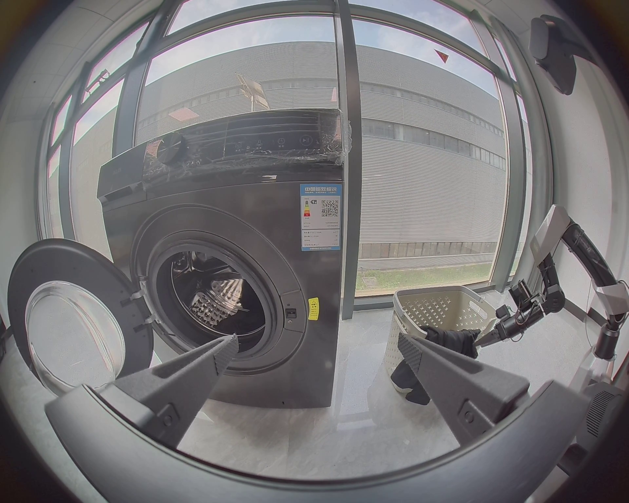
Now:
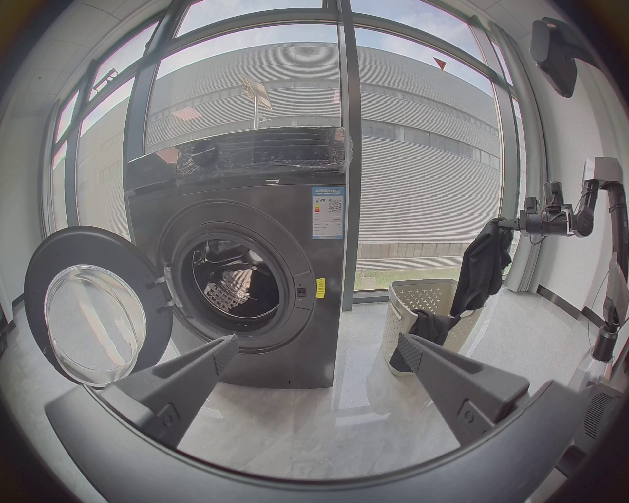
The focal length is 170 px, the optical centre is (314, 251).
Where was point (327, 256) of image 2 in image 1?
[321, 271]
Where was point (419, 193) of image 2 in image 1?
[423, 191]
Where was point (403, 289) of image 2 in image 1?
[409, 299]
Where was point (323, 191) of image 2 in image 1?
[315, 190]
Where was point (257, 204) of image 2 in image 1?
[232, 209]
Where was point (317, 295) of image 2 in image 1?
[310, 317]
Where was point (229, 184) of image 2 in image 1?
[199, 185]
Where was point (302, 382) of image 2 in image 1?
[298, 402]
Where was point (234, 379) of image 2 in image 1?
[224, 396]
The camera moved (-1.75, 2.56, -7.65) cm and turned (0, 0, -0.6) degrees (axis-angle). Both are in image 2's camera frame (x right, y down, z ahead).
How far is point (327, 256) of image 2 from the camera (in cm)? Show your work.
In image 1: (321, 271)
Lens distortion: small
Without the rotation = (321, 271) rotated by (0, 0, 0.6) degrees = (321, 271)
Shift in y = 271 − 256 = 15 px
Pixels from centre = 271 − 251 = 20 px
Depth = (focal length × move down − pixels from centre × move ahead) ÷ shift = (170 × 2.56 − 20 × (-7.65)) ÷ 15 = (435.2 − (-153)) ÷ 15 = 588.2 ÷ 15 = 39.2 cm
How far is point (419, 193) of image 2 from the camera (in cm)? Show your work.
In image 1: (423, 191)
Lens distortion: too large to triangulate
Estimated depth ≈ 95.5 cm
